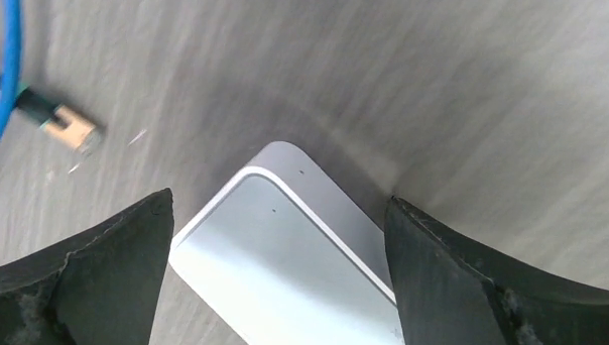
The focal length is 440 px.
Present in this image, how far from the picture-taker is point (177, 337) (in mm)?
232

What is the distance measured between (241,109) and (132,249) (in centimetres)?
6.7

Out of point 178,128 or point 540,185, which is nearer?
point 540,185

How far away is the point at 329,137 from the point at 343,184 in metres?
0.018

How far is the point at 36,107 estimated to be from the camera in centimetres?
17.8

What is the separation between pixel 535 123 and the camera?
0.126 meters

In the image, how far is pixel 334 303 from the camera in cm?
15.0

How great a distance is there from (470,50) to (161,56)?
0.349 feet

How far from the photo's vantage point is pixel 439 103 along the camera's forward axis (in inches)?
5.21

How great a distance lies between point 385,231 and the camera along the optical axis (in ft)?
0.485

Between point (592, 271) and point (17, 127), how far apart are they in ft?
0.801

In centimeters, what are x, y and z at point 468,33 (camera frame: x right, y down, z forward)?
(4.5, -3.9, 12.1)

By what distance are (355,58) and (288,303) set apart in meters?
0.087

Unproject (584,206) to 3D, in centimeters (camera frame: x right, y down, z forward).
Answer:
(8.2, 1.0, 13.2)

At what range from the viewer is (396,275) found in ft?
0.440

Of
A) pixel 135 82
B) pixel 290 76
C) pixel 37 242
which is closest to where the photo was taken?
pixel 290 76

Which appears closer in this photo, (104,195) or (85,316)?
(85,316)

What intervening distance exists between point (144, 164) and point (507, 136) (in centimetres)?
14.0

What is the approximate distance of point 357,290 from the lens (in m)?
0.144

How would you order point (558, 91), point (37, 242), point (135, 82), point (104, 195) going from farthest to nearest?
point (37, 242) → point (104, 195) → point (135, 82) → point (558, 91)

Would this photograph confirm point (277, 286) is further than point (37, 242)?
No

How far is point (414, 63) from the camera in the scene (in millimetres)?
130

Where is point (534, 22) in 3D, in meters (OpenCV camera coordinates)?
(0.060, -0.039, 0.115)
